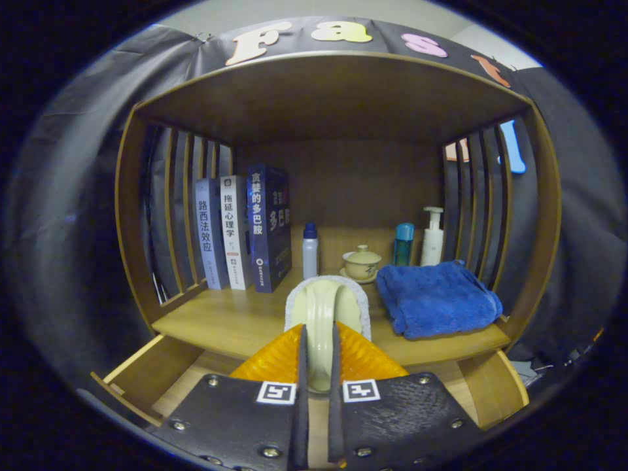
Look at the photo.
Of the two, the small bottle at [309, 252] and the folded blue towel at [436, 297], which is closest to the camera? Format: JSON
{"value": "folded blue towel"}

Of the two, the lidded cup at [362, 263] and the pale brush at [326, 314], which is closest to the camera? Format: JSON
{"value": "pale brush"}

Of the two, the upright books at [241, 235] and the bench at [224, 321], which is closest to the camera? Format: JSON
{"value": "bench"}

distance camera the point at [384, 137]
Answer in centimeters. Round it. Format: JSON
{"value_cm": 44}

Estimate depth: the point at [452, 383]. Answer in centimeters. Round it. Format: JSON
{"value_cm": 21}

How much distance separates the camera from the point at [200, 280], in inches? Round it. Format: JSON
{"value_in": 15}

